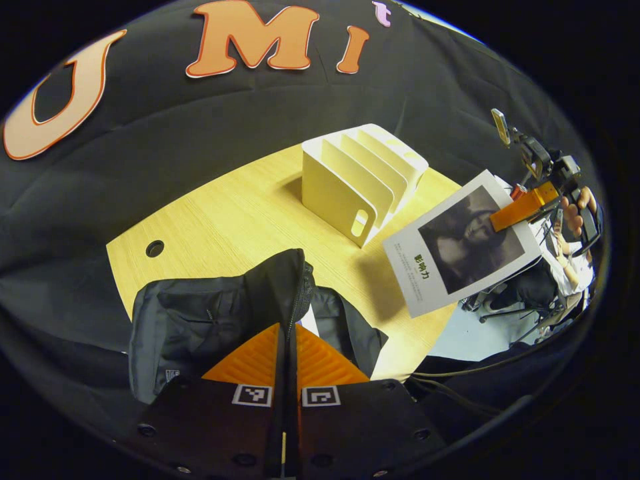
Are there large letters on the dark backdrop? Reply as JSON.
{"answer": "yes"}
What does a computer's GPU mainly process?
Graphics and parallel calculations
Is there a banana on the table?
No, there is no banana on the table.
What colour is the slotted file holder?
White or cream
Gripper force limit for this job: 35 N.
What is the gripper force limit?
The gripper force limit is 35 N.
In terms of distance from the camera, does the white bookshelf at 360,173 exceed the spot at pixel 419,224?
Yep
